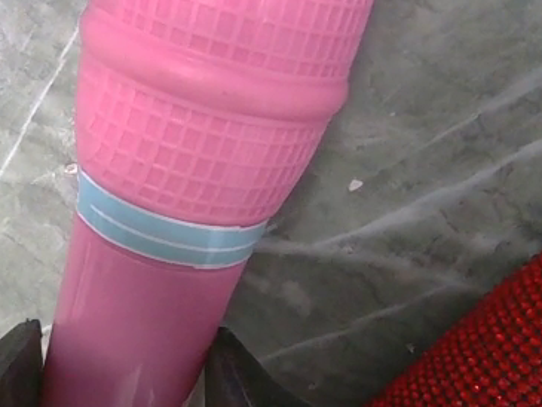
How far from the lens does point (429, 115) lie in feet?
0.45

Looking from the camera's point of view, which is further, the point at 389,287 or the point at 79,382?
the point at 389,287

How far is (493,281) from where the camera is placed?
0.15 meters

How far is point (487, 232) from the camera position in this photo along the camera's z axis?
0.14 metres

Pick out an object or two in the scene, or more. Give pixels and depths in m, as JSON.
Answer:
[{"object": "red glitter microphone", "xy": [532, 392], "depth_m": 0.112}, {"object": "pink microphone", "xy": [220, 80], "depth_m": 0.092}]

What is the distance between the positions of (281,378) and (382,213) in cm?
4.8

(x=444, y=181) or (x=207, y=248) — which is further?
(x=444, y=181)

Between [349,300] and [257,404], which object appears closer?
[257,404]

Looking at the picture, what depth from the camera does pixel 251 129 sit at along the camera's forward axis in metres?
0.10

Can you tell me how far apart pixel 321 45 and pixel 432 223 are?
59mm

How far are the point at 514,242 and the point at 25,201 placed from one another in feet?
0.35

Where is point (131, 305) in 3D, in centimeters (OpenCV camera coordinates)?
(-2.5, 1.8, 11.0)

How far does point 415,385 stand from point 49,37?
0.341ft

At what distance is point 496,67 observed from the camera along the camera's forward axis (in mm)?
132

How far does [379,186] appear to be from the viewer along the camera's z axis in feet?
0.46

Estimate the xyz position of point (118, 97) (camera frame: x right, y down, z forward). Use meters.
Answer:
(-0.023, -0.016, 0.096)

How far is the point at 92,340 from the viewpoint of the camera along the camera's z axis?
0.376ft

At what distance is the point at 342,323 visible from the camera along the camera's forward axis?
15.2 cm
